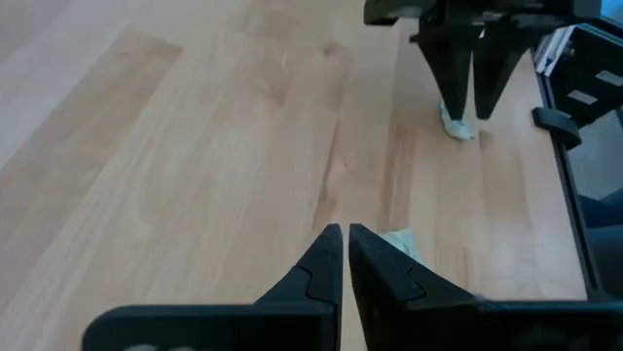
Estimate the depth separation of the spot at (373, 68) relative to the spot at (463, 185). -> approximately 40 mm
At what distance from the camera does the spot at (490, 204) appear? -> approximately 265 mm
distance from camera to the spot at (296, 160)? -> approximately 235 mm
